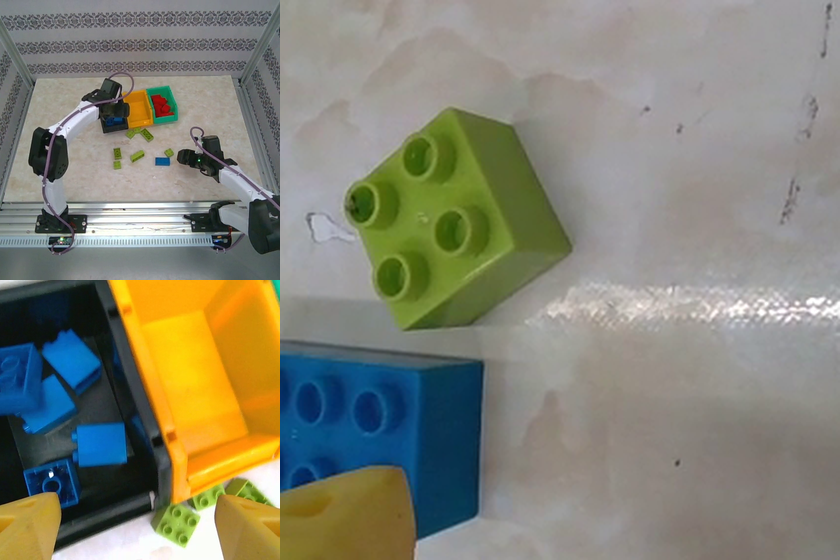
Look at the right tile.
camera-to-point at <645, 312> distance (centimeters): 14.5
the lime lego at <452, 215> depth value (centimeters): 14.3
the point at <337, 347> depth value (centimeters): 18.3
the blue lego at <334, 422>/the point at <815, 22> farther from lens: blue lego at <334, 422>
